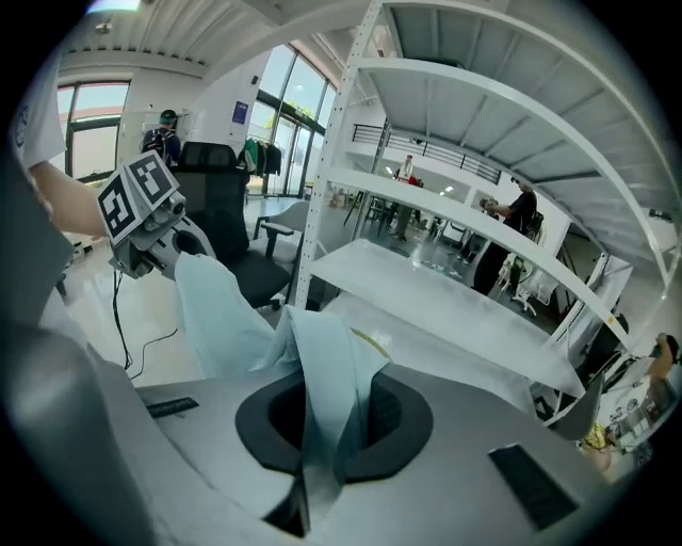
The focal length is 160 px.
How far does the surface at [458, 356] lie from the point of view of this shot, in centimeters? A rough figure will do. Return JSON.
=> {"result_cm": 97}
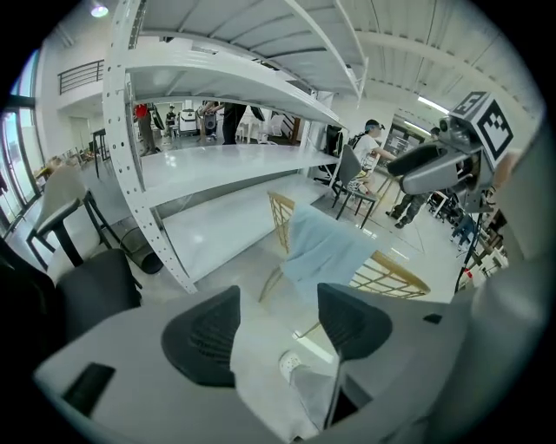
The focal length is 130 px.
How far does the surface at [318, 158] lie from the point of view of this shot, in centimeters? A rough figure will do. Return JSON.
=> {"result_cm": 116}
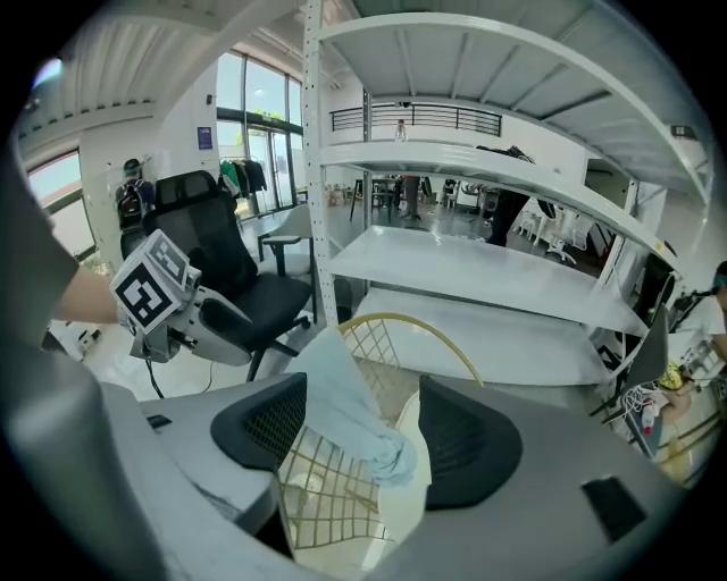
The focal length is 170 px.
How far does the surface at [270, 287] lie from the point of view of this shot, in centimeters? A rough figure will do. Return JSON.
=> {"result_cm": 89}
